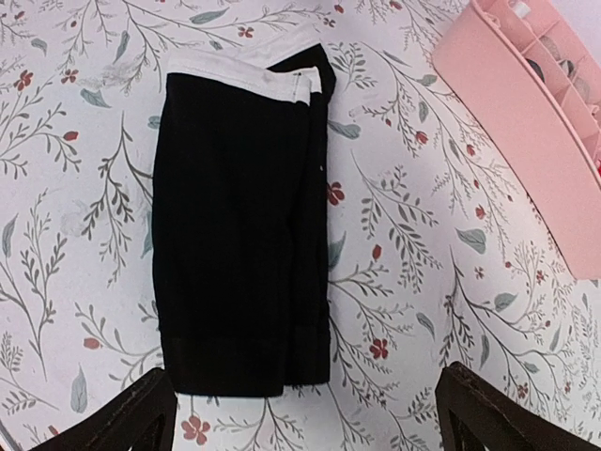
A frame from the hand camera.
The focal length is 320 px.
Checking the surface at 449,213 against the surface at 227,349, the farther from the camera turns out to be the surface at 449,213.
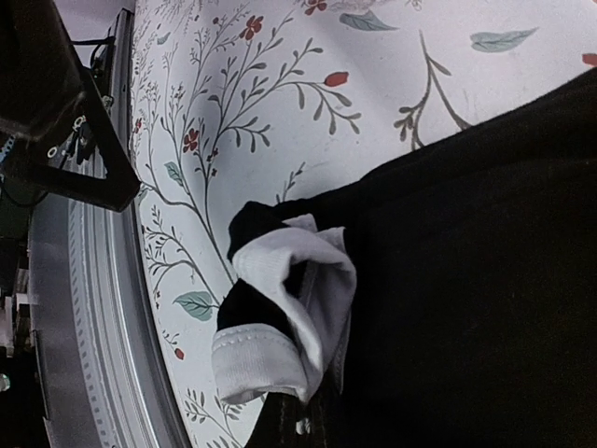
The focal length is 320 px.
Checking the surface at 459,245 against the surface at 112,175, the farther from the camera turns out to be the surface at 112,175.
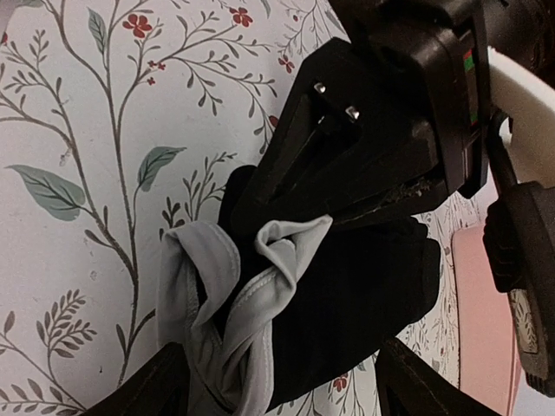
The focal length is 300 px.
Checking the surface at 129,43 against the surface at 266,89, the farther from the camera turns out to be the surface at 266,89.
